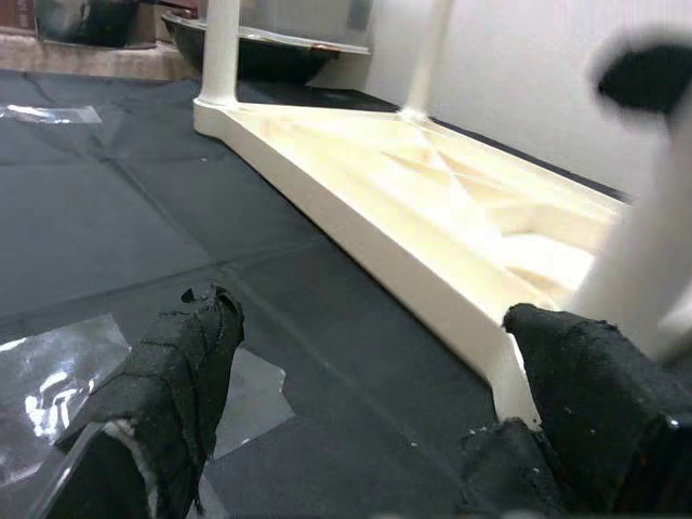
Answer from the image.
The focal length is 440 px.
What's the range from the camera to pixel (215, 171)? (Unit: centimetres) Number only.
35.8
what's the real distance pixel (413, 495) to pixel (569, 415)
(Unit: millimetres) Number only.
91
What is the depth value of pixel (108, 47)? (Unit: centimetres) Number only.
71.7
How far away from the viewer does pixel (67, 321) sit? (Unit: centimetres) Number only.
18.7
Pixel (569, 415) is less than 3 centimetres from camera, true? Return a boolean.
False
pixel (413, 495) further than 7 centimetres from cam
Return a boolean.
True
